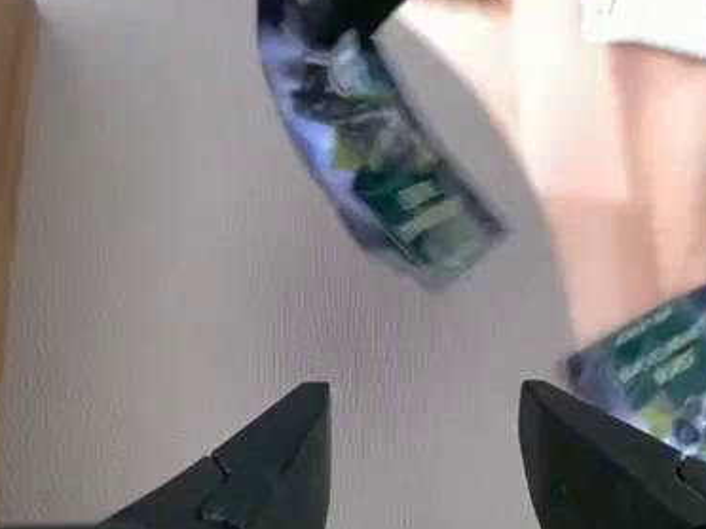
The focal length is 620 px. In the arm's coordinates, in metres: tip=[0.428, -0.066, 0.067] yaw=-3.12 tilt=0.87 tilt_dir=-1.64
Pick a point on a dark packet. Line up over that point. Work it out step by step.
Dark packet: at (678, 374)
Going straight down, the gripper lands at: (383, 498)
Offset right in the image: about 0.094 m
Offset up in the image: about 0.040 m
Image right, in the arm's axes = (cos(yaw), sin(yaw)) = (cos(-3.12), sin(-3.12)) = (-1.000, -0.022)
Image up, in the arm's axes = (-sin(yaw), cos(yaw)) = (0.022, -1.000)
Move = offset right * image right + offset up * image up = 0.094 * (-1.000, -0.022) + 0.040 * (0.022, -1.000) = (-0.093, -0.042) m
New position = tip + move = (0.428, -0.066) + (-0.093, -0.042) = (0.335, -0.108) m
Length of the move = sqrt((-0.093)^2 + (-0.042)^2) = 0.102 m
Lined up before moving (within 0.02 m)? 0.102 >= 0.02, so no
